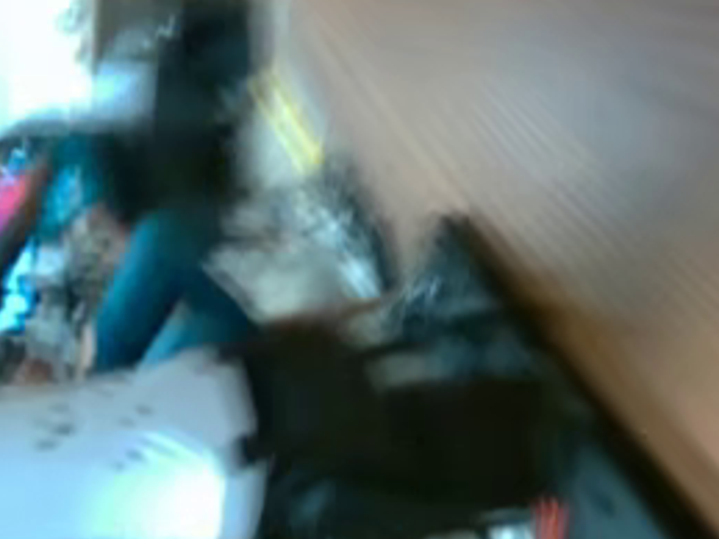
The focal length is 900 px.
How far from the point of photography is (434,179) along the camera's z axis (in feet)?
1.851

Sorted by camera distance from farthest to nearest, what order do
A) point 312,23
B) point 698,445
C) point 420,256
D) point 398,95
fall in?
point 312,23 > point 398,95 > point 420,256 > point 698,445

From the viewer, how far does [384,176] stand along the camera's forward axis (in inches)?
25.09

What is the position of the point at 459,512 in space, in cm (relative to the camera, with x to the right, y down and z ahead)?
(4.1, 10.1, 37.7)

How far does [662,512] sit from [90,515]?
21.7 centimetres

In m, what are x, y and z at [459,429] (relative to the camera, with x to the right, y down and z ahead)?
(0.041, 0.067, 0.379)

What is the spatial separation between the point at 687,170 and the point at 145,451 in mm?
233

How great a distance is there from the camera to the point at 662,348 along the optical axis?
1.239ft

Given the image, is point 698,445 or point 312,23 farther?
point 312,23

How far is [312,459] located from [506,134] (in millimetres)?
232

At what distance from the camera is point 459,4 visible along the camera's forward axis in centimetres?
53.1

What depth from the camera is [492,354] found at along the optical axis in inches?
17.72

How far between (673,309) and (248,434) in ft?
0.583

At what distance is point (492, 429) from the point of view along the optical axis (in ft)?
1.262

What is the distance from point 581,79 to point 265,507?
0.787 feet

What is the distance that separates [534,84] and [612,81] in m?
0.061

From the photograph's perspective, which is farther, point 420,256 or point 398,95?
point 398,95

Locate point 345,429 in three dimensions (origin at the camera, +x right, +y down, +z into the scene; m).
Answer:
(-0.006, 0.059, 0.334)

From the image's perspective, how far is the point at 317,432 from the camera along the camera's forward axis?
0.330 meters

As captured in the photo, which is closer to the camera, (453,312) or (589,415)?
(589,415)

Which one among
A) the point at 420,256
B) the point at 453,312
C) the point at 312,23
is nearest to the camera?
the point at 453,312

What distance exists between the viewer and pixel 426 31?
1.881 ft

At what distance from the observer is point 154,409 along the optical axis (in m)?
0.326
